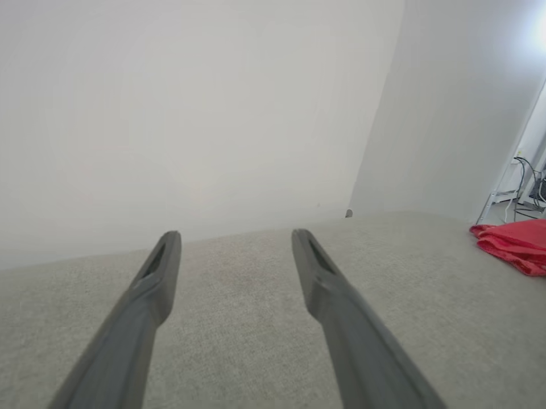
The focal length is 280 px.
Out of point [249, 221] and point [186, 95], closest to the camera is point [186, 95].
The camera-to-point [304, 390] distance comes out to 19.3 cm.
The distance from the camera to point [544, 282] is 37.3 cm.
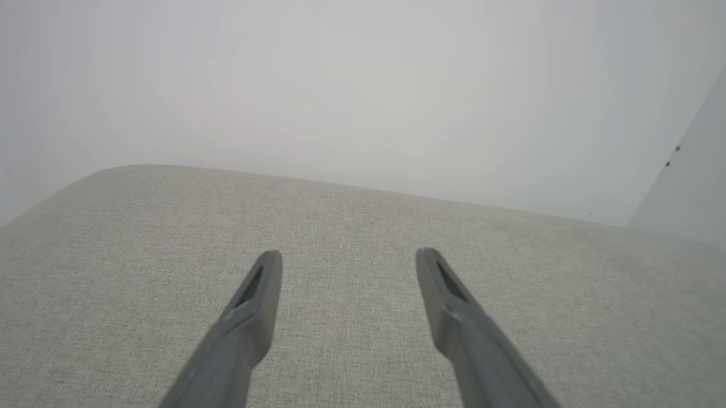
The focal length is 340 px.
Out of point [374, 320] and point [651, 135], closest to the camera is point [374, 320].
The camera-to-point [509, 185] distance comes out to 71.9 cm.
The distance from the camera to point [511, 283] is 33.9 cm.
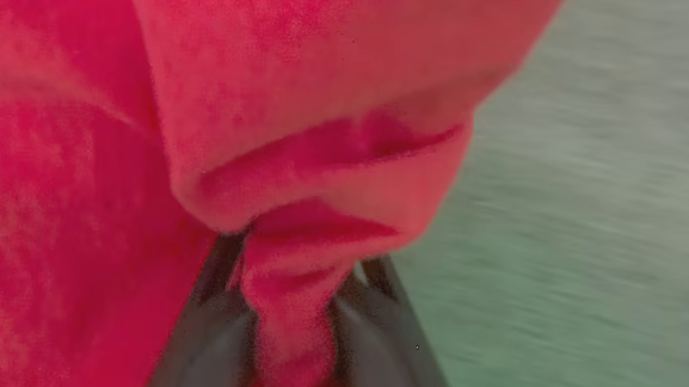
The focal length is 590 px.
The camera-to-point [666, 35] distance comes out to 11.8 cm.
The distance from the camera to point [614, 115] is 11.7 cm.
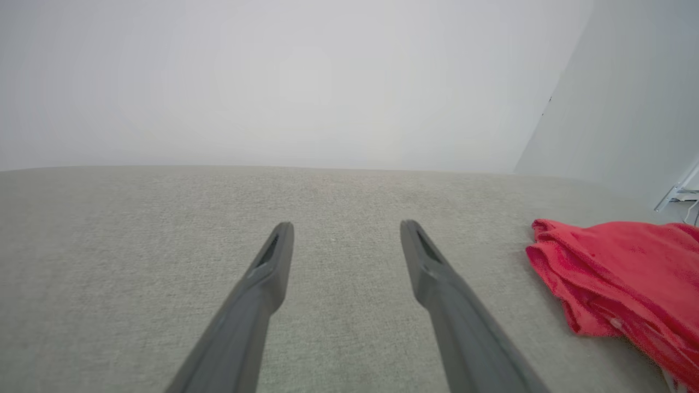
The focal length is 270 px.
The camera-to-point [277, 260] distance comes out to 8.0 cm.
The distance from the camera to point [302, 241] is 24.1 cm.
